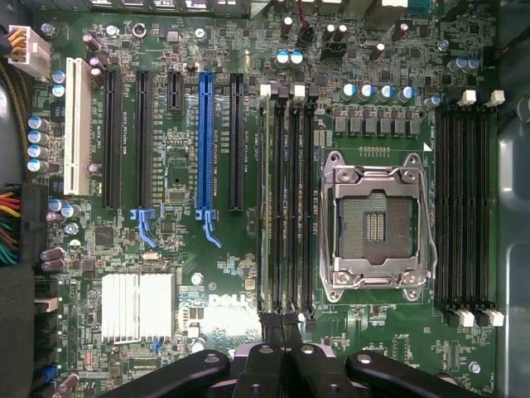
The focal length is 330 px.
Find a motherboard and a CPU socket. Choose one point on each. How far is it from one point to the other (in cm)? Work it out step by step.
Motherboard: pixel (286, 159), depth ≈ 22.4 cm
CPU socket: pixel (374, 225), depth ≈ 22.5 cm
Offset across the image ≈ 7.7 cm
Depth offset = 22.5 - 22.4 = 0.1 cm
Straight-line distance = sqrt(offset across the image^2 + depth offset^2) = sqrt(7.7^2 + 0.1^2) = 7.7 cm
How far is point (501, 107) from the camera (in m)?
0.23
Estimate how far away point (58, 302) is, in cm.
21.5
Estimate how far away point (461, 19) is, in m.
0.23
